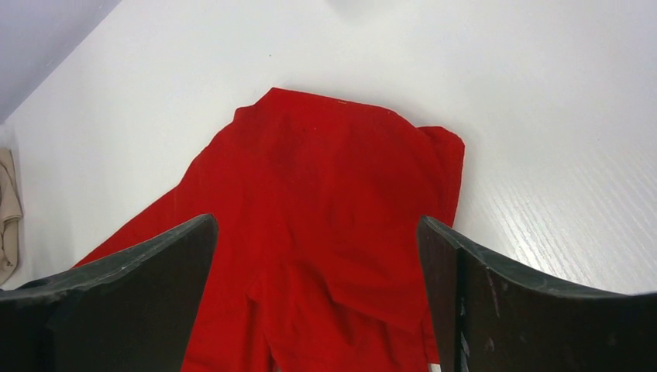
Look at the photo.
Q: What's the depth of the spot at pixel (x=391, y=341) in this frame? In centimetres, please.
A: 26.8 centimetres
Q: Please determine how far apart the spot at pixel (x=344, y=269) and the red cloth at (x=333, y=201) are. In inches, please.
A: 2.3 inches
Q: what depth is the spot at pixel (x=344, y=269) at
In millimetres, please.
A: 285 millimetres
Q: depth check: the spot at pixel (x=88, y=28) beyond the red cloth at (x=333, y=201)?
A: yes
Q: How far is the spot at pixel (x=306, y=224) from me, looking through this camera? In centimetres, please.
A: 29.5 centimetres
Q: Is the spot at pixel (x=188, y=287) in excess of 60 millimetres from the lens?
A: yes
